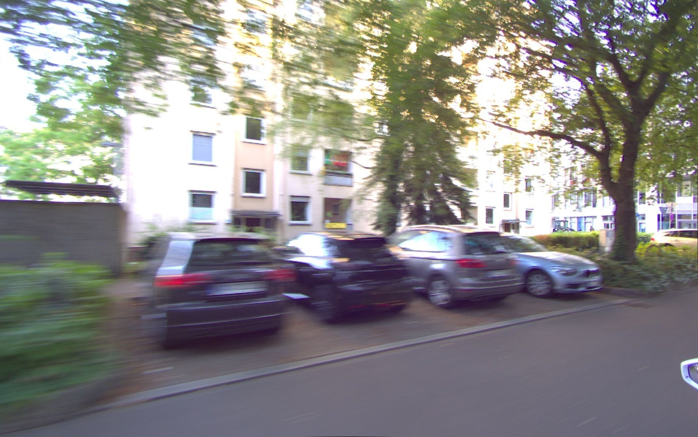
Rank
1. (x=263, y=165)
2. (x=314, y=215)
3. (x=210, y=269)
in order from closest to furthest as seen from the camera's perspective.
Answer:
1. (x=210, y=269)
2. (x=263, y=165)
3. (x=314, y=215)

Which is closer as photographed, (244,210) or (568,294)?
(568,294)

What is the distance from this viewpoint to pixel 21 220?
7.90 meters

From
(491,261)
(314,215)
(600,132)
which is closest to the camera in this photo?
(491,261)

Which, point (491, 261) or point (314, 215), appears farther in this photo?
point (314, 215)

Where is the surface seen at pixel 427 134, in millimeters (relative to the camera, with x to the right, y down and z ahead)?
(1585, -1730, 7503)

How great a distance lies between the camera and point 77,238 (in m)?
8.43

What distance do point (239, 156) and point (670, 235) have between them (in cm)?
2278

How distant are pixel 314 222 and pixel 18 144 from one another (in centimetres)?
2319

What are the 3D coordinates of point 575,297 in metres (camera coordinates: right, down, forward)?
(4.88, 1.60, 7.80)

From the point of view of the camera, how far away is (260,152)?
19444 mm

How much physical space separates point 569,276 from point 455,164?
9.25 m

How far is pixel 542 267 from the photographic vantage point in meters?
8.06

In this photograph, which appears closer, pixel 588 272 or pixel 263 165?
pixel 588 272

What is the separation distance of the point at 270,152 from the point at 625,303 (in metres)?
16.8

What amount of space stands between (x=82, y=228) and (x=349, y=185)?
15.0 metres

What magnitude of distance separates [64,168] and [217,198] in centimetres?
1596

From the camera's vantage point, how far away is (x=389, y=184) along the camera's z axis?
15.2 metres

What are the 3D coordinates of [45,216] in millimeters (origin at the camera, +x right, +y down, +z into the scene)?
(-6945, -106, 8117)

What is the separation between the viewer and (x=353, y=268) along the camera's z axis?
570 cm

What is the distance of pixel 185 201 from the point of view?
17.3 metres

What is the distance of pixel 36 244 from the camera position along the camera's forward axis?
8.04 m

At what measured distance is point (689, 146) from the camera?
1751 cm
